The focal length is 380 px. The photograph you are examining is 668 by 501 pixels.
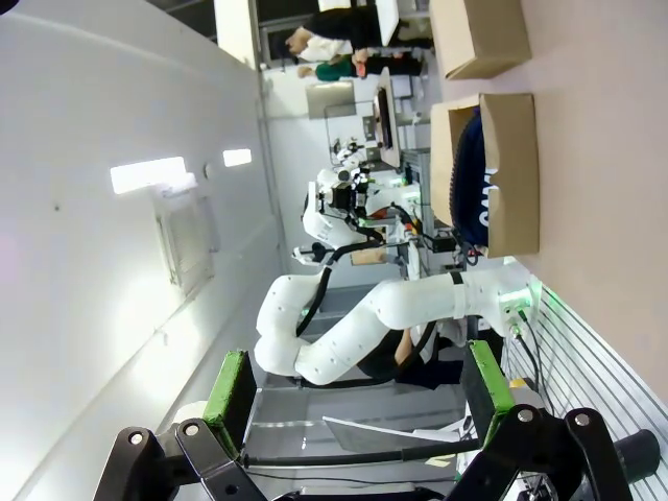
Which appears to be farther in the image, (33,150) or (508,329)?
(33,150)

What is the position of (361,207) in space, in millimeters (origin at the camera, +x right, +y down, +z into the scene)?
(69, -125, 924)

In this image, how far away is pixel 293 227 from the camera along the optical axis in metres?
6.151

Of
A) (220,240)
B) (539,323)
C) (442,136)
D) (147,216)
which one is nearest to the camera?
(442,136)

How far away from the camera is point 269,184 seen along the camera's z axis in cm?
576.7

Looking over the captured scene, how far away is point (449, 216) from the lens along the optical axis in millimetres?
729

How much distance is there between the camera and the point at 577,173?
384 mm

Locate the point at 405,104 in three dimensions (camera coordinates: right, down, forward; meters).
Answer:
(1.038, -2.205, 5.122)

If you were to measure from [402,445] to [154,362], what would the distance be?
2.047m

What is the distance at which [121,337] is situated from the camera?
2.043 metres

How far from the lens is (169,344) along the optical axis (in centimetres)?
258.7

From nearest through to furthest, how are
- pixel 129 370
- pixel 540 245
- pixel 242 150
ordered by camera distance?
pixel 540 245 < pixel 129 370 < pixel 242 150

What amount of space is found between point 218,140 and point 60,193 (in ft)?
8.186

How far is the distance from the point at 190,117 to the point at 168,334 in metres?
2.001

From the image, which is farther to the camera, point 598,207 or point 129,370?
point 129,370

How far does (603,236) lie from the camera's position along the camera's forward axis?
0.348 m

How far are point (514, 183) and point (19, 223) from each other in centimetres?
187.1

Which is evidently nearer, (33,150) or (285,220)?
(33,150)

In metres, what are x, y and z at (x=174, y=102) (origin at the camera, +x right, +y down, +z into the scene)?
(-1.373, -1.348, 2.927)

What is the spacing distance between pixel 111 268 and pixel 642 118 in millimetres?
2406

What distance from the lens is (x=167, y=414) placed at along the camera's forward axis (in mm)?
2376

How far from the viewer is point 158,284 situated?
2.541m

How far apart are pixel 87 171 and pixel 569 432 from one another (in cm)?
235.5
